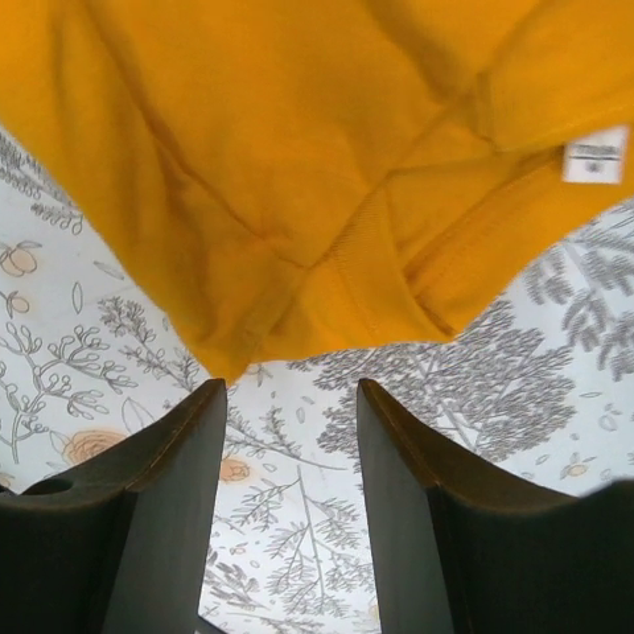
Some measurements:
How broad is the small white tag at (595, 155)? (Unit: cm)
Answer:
1.5 centimeters
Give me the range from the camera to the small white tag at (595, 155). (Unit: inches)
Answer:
I'd say 5.5 inches.
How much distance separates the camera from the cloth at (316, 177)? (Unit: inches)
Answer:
Roughly 5.7 inches.
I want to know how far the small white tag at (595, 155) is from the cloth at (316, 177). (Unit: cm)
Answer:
About 7.6 centimeters, straight-line.
